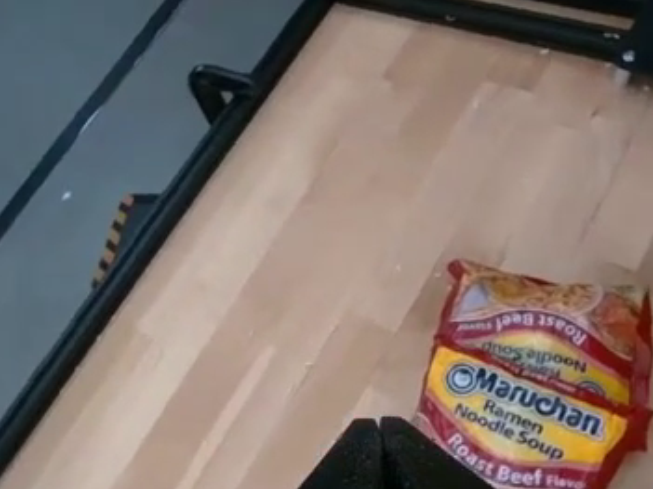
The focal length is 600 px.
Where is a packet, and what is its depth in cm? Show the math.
Location: (538, 434)
Endpoints: (419, 407), (613, 473)
Apparent size = sqrt((613 - 419)^2 + (473 - 407)^2) = 205 px
True size: about 12.4 cm
Depth = focal length * true size / apparent size = 600 * 12.4 / 205 = 36.3 cm
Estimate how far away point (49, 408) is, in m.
0.542
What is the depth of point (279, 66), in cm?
61.2
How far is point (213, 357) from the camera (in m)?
0.523
